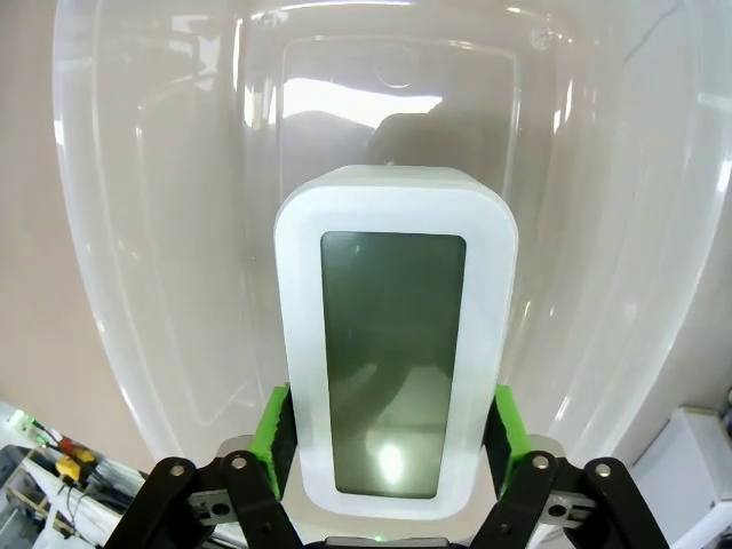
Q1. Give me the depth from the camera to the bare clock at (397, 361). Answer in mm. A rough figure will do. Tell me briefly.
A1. Depth: 117 millimeters.

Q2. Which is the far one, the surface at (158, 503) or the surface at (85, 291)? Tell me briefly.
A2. My answer is the surface at (85, 291).

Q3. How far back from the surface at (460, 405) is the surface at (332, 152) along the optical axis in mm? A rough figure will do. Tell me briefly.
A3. by 83 millimeters

